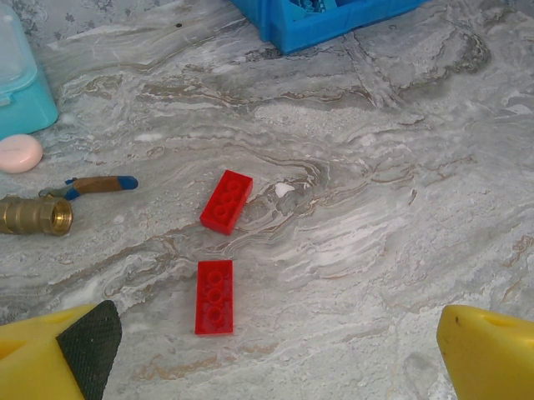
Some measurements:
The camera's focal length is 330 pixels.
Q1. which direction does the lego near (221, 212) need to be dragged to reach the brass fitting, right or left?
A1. Left

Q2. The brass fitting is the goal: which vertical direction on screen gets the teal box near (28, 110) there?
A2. Down

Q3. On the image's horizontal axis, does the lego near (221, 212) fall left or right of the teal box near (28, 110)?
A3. Right

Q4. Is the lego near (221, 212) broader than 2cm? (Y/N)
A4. Y

